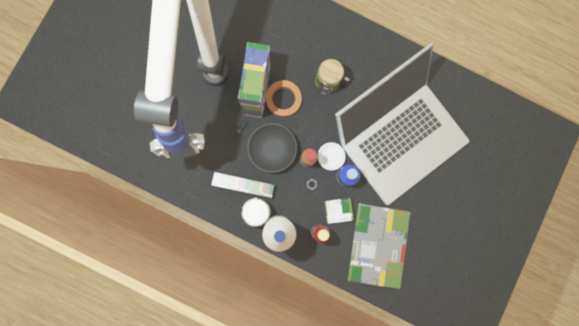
the box at <339, 211> depth estimate:
1.39 m
camera depth of the bottle at <320, 233>:
1.27 m
measured depth of point <359, 135>:
1.43 m
measured distance the box at <339, 211> to the bottle at <320, 233>:
0.15 m
camera depth of point <258, 209>:
1.31 m
